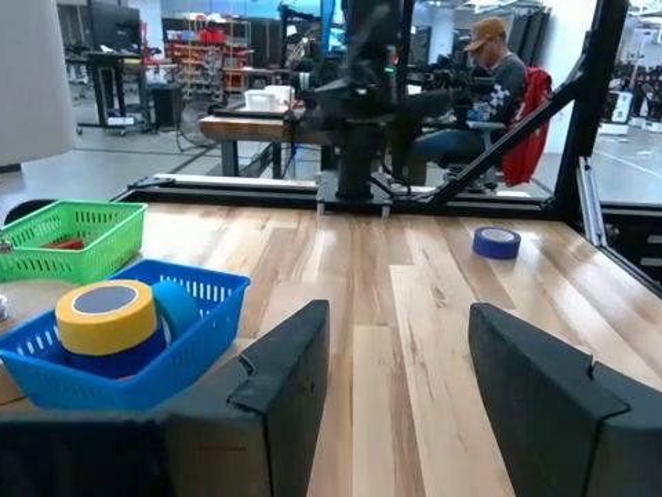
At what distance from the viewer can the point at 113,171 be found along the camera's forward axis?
3.17 m

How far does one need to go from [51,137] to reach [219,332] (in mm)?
187

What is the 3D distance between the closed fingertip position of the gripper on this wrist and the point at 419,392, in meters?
0.25

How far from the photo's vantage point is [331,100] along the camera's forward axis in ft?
1.76

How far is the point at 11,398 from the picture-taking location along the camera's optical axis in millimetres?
336

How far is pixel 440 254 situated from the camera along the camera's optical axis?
1.965 feet

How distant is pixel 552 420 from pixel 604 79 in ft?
2.64

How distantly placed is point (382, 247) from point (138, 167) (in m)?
3.06

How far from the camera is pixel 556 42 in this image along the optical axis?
11.100ft

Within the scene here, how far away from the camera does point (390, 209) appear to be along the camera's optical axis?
75.9cm

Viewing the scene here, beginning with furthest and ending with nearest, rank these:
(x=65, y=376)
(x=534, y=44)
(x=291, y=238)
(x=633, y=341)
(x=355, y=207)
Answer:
(x=534, y=44), (x=355, y=207), (x=291, y=238), (x=633, y=341), (x=65, y=376)

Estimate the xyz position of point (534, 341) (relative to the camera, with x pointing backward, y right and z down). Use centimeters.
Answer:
(-8.0, 3.8, 1.7)

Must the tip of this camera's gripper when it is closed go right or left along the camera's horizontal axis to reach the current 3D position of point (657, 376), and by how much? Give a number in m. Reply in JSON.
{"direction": "right", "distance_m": 0.261}

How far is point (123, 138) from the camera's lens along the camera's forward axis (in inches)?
157.09

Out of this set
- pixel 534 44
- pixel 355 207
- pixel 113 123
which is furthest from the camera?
pixel 113 123

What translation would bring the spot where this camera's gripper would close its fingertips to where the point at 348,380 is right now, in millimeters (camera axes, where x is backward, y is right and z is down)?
(-246, -4, 84)

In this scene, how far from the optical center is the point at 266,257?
0.57 metres

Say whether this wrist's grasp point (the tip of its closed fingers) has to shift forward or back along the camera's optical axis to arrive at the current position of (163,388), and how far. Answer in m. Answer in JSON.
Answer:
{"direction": "forward", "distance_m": 0.204}

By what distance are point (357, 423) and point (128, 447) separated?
0.972ft

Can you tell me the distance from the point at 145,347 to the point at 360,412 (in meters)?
0.16

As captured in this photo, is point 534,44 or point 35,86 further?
point 534,44

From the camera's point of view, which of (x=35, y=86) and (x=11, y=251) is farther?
(x=11, y=251)

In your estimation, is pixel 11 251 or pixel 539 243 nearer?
pixel 11 251

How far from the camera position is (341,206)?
0.75 metres

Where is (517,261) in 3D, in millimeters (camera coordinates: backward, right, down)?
(-588, 253, 18)

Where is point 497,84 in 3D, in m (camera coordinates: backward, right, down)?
(-2.329, 0.887, -0.871)

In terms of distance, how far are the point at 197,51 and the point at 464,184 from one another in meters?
3.53
